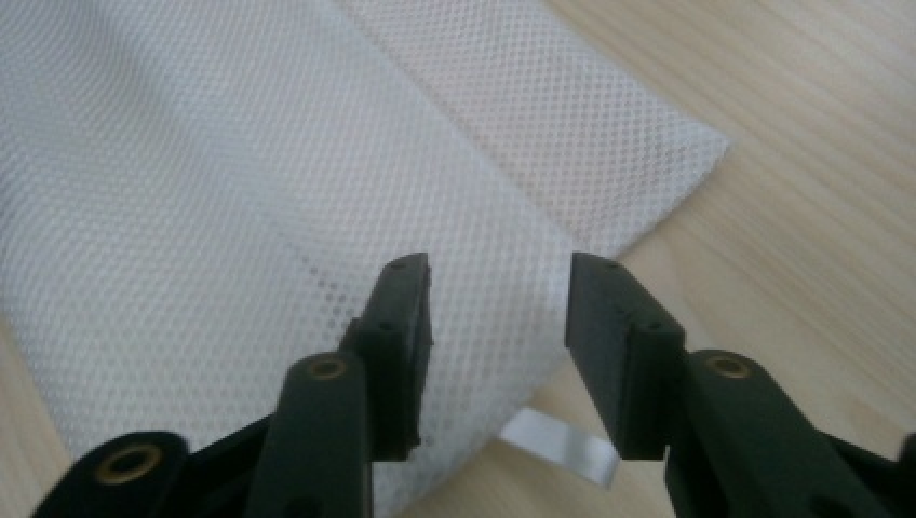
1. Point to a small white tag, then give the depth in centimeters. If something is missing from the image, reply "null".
(562, 445), 14.4 centimetres
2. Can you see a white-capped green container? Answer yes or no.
No.
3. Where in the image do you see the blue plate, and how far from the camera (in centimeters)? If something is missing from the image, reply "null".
null
